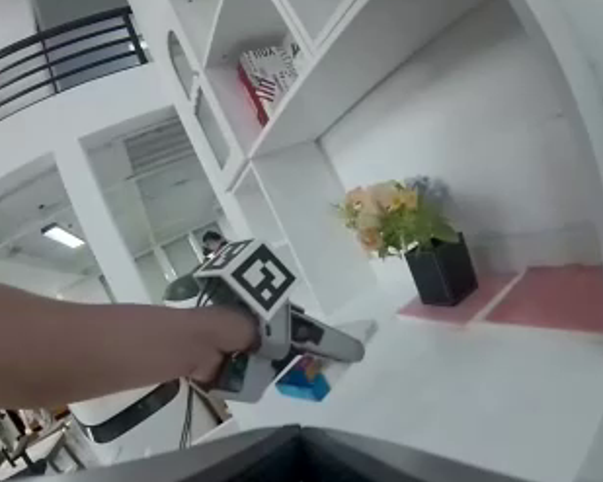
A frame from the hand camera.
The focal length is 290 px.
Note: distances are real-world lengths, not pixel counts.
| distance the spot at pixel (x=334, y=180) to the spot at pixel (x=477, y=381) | 733 millimetres |
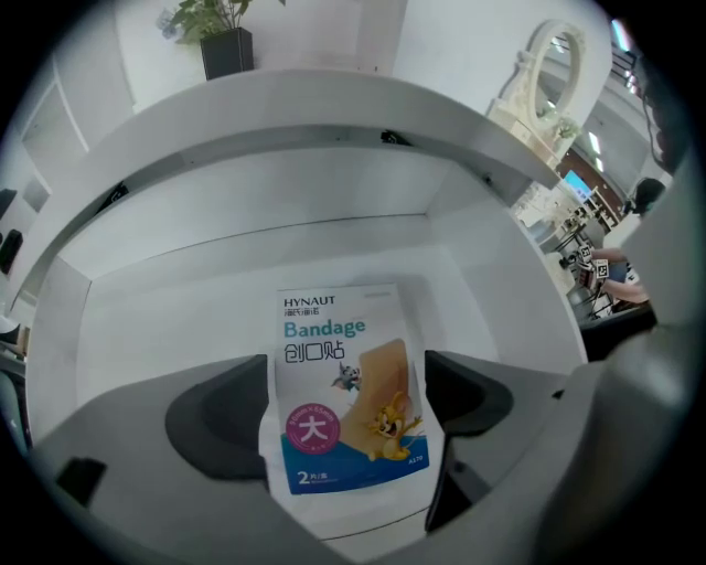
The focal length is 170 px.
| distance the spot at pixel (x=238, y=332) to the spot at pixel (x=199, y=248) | 106 millimetres |
